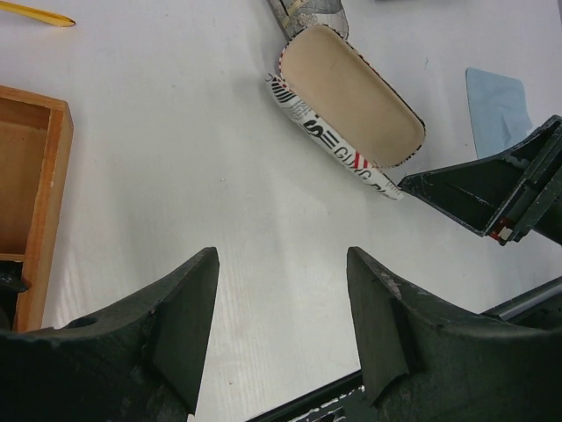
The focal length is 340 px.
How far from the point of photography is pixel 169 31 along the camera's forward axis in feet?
0.876

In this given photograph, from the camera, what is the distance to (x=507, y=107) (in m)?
0.477

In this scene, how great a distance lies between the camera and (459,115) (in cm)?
42.6

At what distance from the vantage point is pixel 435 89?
40.9cm

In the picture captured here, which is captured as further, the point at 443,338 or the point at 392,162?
the point at 392,162

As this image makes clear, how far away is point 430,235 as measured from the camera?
382mm

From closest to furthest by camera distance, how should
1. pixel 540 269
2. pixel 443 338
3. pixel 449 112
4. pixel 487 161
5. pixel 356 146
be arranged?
pixel 443 338, pixel 487 161, pixel 356 146, pixel 449 112, pixel 540 269

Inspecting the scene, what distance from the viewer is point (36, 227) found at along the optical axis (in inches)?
6.97

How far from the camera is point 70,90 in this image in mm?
232

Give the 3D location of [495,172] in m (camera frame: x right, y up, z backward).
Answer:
(0.164, 0.029, -0.266)

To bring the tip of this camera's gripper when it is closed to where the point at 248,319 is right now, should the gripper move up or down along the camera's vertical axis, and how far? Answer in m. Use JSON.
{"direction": "down", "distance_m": 0.069}

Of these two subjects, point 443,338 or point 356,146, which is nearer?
point 443,338

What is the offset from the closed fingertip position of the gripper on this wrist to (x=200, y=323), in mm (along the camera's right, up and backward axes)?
(-27, -19, 34)

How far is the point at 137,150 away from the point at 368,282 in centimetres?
20.4

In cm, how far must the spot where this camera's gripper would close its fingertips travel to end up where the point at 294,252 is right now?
15.3

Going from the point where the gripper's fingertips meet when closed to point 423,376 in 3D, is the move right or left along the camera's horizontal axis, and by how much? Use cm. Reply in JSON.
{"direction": "right", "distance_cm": 3.0}

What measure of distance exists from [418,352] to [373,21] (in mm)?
389

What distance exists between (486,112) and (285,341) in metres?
0.395

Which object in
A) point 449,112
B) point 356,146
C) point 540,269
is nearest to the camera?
point 356,146

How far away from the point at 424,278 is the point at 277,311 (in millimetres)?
179

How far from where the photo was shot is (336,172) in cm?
32.9

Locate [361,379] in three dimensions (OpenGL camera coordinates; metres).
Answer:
(0.070, -0.159, -0.319)

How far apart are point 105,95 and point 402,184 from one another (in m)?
0.247

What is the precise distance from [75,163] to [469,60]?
47.1 cm

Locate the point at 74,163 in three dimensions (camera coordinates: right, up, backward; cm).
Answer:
(-14.3, 3.2, -22.9)

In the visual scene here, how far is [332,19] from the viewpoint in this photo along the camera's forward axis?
11.84 inches
